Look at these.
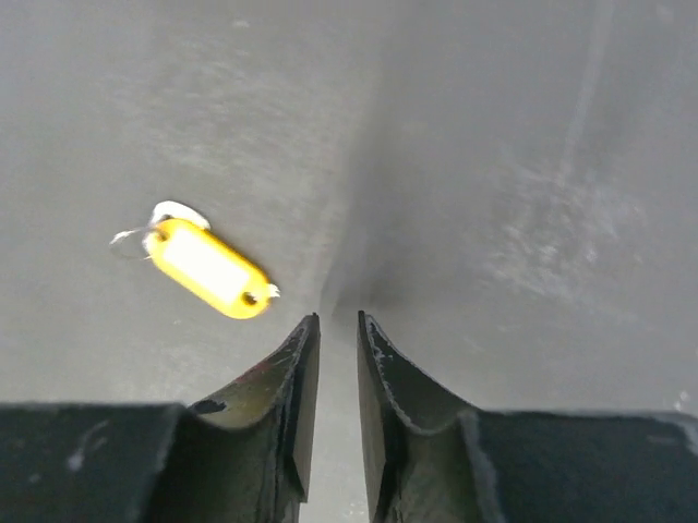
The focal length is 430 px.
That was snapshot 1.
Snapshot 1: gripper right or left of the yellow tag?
right
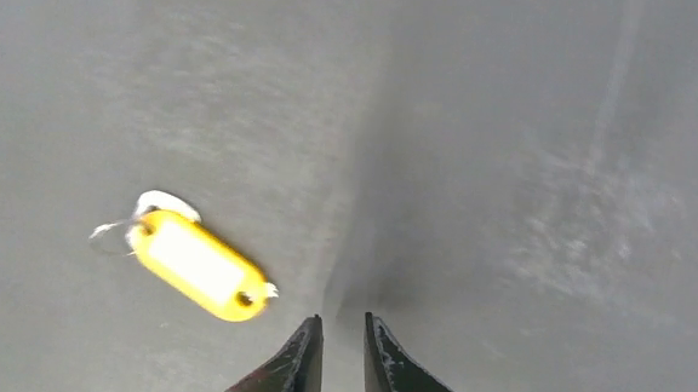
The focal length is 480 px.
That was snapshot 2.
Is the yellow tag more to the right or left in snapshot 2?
left
